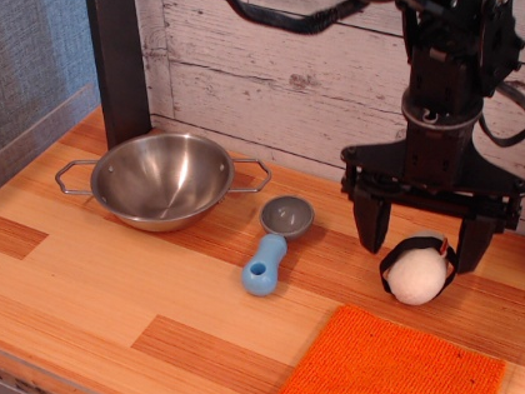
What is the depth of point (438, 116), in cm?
37.7
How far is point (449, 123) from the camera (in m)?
0.373
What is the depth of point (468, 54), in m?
0.351
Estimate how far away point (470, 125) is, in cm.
37.5
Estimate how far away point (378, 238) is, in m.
0.468
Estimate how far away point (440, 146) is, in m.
0.391
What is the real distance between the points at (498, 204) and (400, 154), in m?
0.060
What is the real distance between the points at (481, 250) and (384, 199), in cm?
6.3
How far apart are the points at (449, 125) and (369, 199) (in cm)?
7.5
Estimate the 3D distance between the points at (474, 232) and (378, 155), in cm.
6.9
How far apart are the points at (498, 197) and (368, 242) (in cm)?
8.3
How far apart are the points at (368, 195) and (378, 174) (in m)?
0.014
